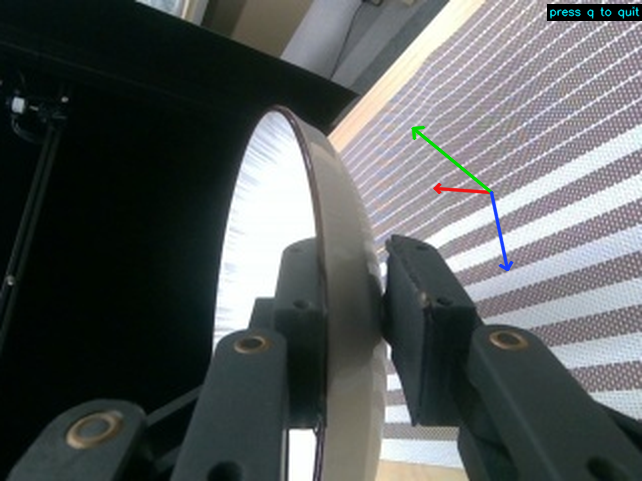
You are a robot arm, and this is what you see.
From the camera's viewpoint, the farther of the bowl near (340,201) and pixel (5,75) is pixel (5,75).
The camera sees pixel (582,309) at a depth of 0.21m.
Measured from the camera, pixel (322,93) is 1.52m away.
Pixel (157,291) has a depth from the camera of 1.40m.
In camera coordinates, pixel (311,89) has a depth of 1.50m.
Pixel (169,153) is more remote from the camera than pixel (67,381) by 0.22m.
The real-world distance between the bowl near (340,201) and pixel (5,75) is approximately 1.58m.
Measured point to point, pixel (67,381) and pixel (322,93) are 1.21m apart.
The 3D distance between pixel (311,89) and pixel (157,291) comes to 0.85m.
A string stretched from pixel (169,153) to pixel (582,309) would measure 1.44m.
